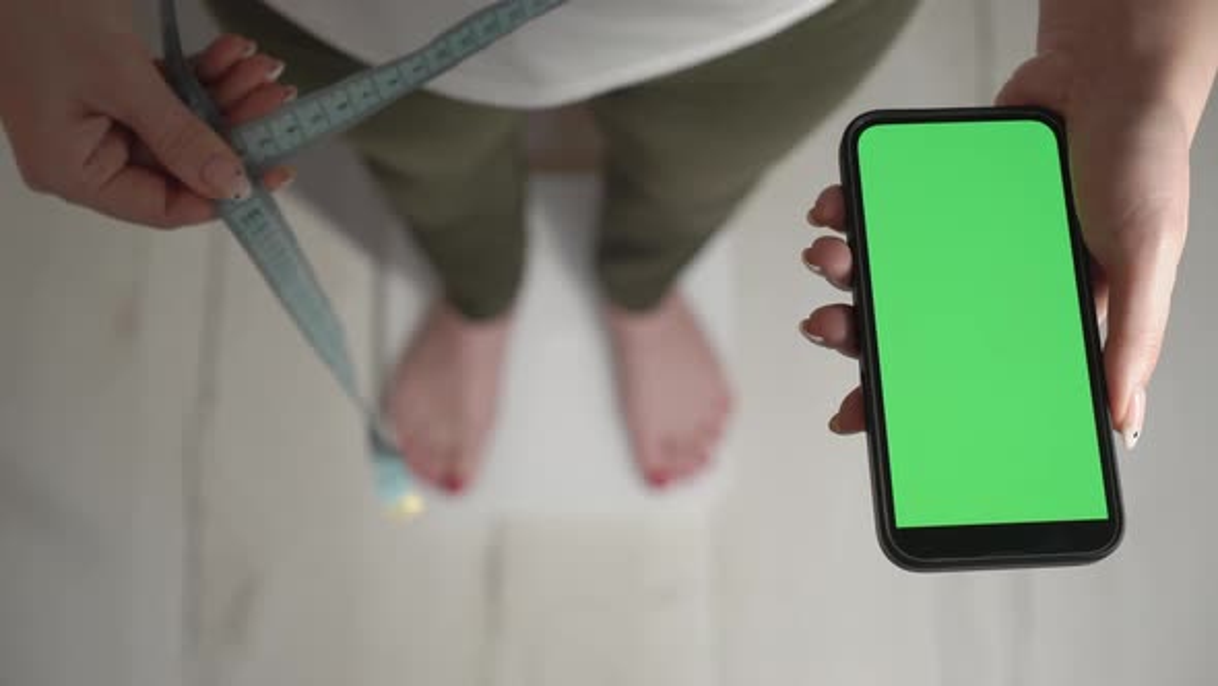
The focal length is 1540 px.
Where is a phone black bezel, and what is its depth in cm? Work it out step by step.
Location: (977, 538)
Opposite edges: (923, 112), (1010, 567)
Apparent span = sqrt((1010 - 923)**2 + (567 - 112)**2) = 463 px
Actual span ~ 14.5 cm
Distance = focal length * actual span / apparent span = 1540 * 14.5 / 463 = 48.2 cm
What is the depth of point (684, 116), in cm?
54.7
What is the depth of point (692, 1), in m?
0.47
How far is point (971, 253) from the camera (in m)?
0.51
